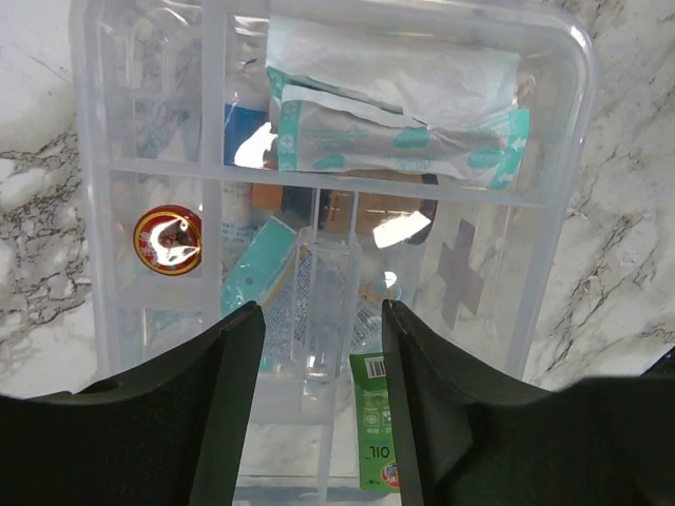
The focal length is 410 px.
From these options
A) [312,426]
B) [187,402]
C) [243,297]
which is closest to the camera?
[187,402]

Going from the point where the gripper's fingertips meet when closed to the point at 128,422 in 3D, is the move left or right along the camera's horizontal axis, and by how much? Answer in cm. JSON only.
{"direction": "left", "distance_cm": 2.1}

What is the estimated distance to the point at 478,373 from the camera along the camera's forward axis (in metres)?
0.081

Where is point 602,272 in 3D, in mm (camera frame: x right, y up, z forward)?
(187, -10, 293)

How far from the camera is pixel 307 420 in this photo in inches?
12.15

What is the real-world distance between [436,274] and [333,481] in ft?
0.616

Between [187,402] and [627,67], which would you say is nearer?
[187,402]

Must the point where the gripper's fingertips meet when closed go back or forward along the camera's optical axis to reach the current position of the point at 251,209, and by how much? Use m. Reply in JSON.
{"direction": "forward", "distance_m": 0.087}

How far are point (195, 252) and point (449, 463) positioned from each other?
4.65 inches

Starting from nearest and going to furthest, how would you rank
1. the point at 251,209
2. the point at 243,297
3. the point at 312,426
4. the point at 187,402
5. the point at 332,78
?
the point at 187,402 → the point at 332,78 → the point at 251,209 → the point at 243,297 → the point at 312,426

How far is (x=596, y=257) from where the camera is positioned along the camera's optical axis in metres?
0.289

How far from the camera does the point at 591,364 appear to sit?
1.035 ft

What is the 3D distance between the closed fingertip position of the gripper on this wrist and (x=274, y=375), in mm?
166

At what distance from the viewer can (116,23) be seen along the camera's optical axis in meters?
0.222

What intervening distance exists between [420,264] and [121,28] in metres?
0.222

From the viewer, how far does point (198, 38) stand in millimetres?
230

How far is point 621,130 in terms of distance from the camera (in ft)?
0.863

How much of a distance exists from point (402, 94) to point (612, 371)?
11.89 inches

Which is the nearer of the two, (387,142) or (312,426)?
(387,142)

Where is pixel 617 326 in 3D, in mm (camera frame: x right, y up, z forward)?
(207, -51, 307)

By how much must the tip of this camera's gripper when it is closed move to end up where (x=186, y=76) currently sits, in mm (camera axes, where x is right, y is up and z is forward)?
(-81, 122, 85)

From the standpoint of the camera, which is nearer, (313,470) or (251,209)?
(251,209)

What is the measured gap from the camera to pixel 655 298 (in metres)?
0.303

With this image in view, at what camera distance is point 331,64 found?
0.131 m

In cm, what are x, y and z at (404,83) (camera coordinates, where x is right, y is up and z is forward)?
(2.0, 5.6, 13.3)

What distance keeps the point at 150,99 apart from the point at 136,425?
0.752ft

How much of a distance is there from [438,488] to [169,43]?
251 mm
